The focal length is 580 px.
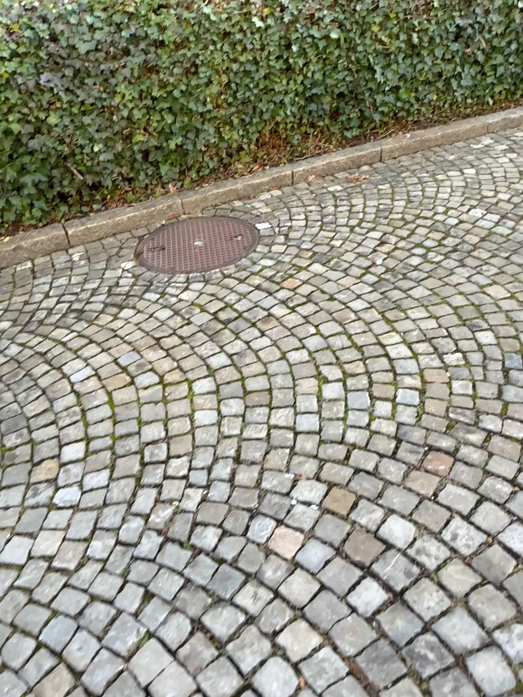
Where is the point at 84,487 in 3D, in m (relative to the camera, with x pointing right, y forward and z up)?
(-0.61, 2.01, -0.51)

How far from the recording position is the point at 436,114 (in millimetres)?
4621

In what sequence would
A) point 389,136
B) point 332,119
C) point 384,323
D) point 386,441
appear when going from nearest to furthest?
1. point 386,441
2. point 384,323
3. point 332,119
4. point 389,136

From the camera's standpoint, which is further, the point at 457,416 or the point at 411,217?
the point at 411,217

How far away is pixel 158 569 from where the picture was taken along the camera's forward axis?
171cm

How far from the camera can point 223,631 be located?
5.02 ft

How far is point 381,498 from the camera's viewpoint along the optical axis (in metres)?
1.84

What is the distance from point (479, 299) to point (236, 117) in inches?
84.2

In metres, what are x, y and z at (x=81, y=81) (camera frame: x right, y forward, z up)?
(-1.06, 3.42, 1.54)

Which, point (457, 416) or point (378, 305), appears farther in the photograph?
point (378, 305)

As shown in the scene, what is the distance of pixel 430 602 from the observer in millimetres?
1550

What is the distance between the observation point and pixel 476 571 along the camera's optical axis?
160cm

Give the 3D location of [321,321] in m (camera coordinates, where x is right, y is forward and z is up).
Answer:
(0.29, 2.69, 0.09)

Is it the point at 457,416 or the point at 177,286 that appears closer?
the point at 457,416

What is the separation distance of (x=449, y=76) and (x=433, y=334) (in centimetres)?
286

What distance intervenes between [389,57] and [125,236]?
237 centimetres

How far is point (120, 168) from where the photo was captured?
3770 mm

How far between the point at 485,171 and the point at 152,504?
10.7 feet

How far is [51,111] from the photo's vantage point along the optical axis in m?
3.40

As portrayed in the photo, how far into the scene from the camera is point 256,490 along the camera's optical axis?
1.91m

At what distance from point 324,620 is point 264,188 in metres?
3.09

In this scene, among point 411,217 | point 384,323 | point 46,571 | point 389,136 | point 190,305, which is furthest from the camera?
point 389,136

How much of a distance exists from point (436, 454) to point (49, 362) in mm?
1736
